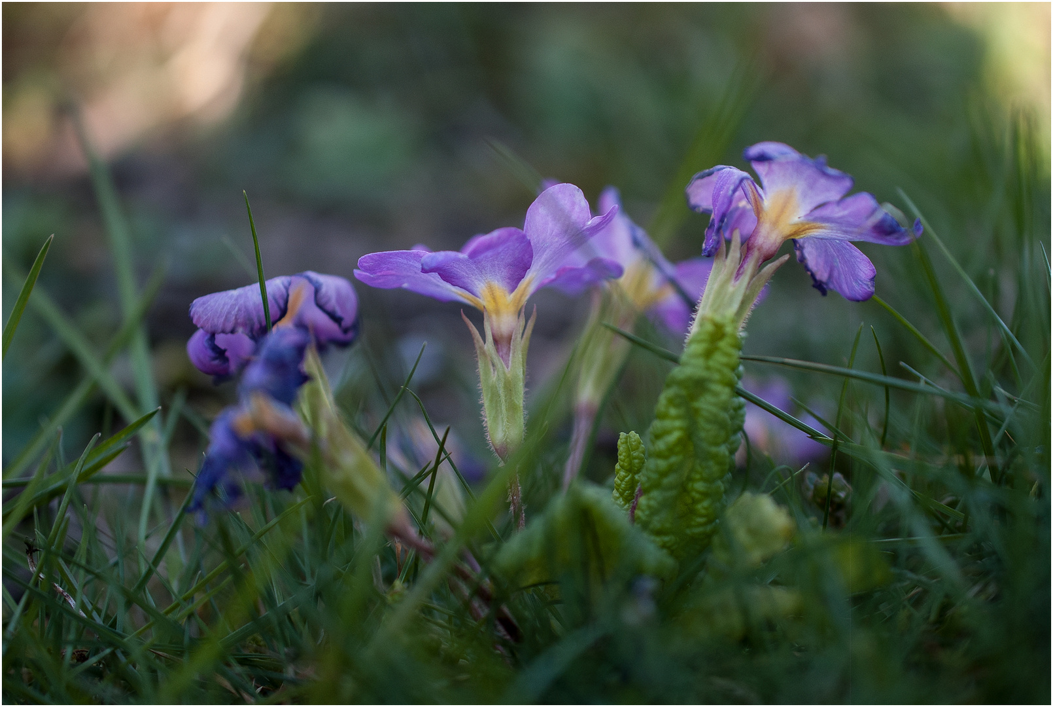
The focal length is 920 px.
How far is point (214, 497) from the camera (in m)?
0.094
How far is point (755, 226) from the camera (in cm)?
10.9
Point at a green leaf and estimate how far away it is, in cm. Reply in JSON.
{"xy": [259, 264], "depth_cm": 10.5}
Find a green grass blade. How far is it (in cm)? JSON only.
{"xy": [837, 426], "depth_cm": 10.6}
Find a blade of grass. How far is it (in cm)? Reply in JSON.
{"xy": [956, 347], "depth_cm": 11.0}
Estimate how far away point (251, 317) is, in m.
0.105
